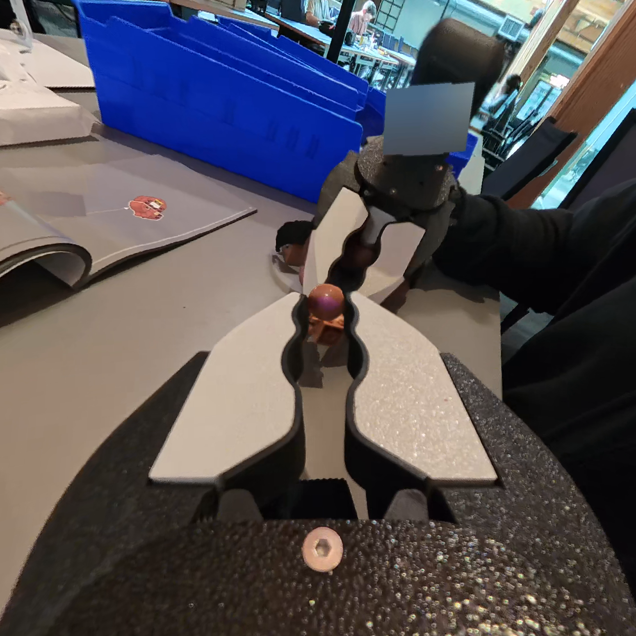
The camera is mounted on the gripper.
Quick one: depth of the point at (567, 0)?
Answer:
I'd say 404.1 centimeters.
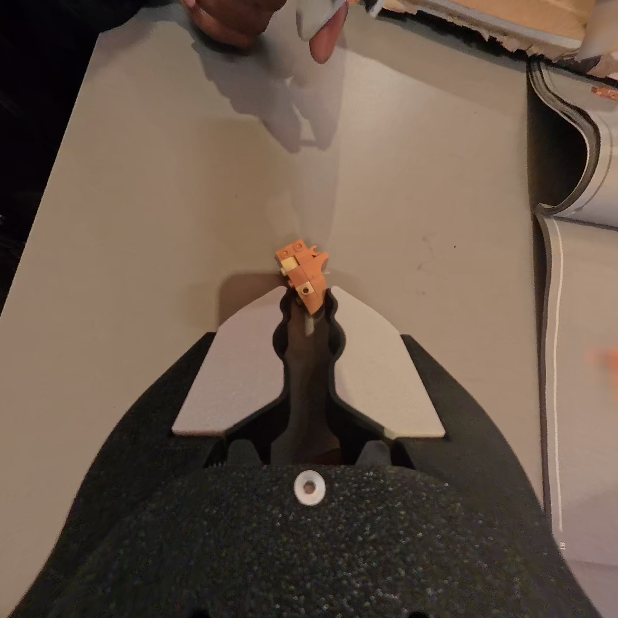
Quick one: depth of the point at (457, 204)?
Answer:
I'd say 16.8 centimeters.
